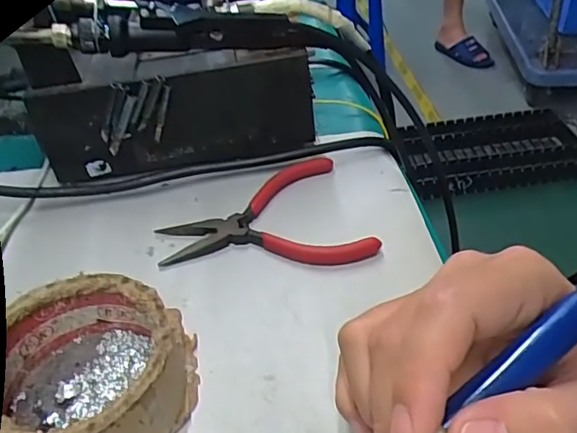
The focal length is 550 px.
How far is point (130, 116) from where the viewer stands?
13.40 inches

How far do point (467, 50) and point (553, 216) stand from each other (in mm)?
1391

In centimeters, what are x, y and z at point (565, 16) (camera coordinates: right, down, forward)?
(83.3, -60.1, 167.0)

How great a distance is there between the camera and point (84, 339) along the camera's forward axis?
282 mm

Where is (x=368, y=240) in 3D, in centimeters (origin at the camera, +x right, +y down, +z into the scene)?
(4.6, 1.4, 31.7)

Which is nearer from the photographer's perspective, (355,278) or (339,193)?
(355,278)

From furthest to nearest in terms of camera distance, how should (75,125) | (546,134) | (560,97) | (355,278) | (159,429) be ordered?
1. (560,97)
2. (546,134)
3. (75,125)
4. (355,278)
5. (159,429)

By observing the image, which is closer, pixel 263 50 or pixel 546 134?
pixel 263 50

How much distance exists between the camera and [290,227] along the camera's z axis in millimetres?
340

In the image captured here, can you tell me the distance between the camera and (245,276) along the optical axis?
313mm

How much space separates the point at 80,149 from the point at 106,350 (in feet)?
0.48

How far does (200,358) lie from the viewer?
0.28 metres

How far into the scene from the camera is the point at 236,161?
0.38m

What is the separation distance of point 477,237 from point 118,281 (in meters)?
0.55

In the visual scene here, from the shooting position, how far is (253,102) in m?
0.36

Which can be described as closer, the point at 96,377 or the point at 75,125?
the point at 96,377

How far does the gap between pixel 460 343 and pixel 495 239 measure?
1.877ft

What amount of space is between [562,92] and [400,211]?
154.6 centimetres

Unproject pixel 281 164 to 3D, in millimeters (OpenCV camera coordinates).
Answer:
(-5, -35, 376)

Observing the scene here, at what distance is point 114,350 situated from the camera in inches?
10.82

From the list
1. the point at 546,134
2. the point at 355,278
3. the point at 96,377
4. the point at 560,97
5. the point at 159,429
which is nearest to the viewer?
the point at 159,429

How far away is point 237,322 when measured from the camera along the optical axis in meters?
0.29

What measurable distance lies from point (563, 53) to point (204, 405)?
1720 mm
